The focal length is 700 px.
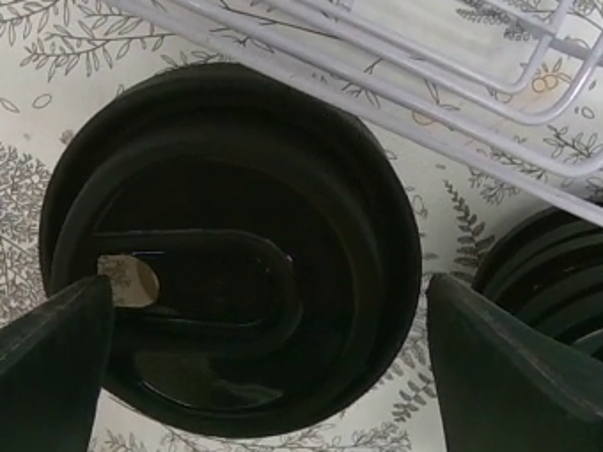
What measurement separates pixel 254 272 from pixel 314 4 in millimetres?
120

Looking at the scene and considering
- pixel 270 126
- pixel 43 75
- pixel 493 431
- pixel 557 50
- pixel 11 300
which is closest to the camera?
pixel 493 431

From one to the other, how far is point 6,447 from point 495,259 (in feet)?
0.60

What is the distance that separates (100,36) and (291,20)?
66 millimetres

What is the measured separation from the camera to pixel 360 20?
0.769ft

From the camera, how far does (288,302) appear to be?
5.84 inches

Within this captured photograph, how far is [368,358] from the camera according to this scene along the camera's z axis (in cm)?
15.8

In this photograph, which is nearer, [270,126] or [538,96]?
[270,126]

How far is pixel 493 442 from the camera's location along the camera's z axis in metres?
0.11

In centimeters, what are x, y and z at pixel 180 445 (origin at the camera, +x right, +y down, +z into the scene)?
(-5.0, 9.0, 28.6)

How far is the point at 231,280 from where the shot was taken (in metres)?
0.15

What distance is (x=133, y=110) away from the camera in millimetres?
144

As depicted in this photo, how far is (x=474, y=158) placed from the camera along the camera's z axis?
0.823ft

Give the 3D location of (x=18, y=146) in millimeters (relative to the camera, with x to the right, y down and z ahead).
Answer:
(-102, -29, 247)

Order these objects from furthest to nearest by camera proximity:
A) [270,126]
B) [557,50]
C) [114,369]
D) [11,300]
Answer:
[11,300]
[557,50]
[114,369]
[270,126]

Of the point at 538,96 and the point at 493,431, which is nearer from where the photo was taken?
the point at 493,431

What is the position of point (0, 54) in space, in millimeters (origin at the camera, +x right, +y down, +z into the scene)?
(-105, -60, 237)

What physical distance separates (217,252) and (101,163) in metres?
0.03

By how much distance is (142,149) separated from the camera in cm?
13.9

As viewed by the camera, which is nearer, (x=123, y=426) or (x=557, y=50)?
(x=557, y=50)

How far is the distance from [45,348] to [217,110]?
59mm

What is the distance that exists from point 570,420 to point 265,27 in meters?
0.18

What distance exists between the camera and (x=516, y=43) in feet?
0.78
